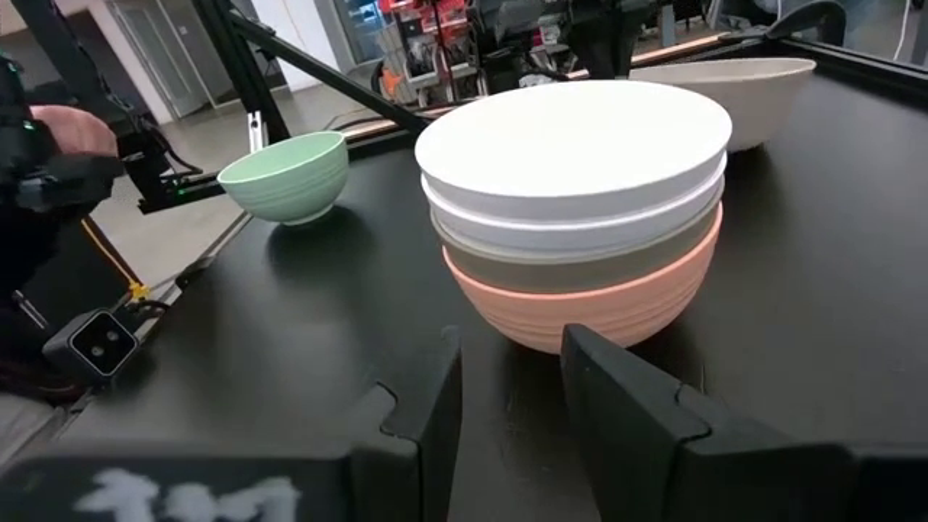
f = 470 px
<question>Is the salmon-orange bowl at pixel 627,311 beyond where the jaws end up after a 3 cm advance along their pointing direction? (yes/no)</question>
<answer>Yes</answer>
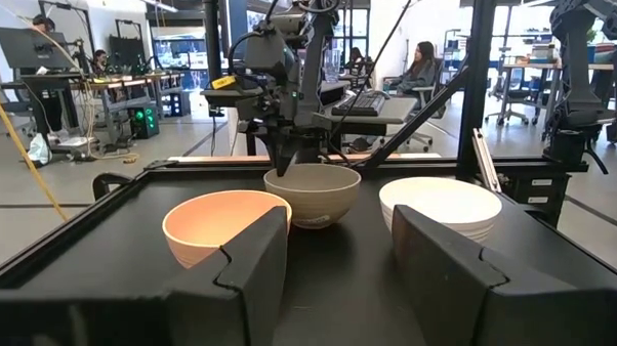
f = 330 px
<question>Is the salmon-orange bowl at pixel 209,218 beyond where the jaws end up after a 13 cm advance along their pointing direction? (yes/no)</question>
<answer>Yes</answer>
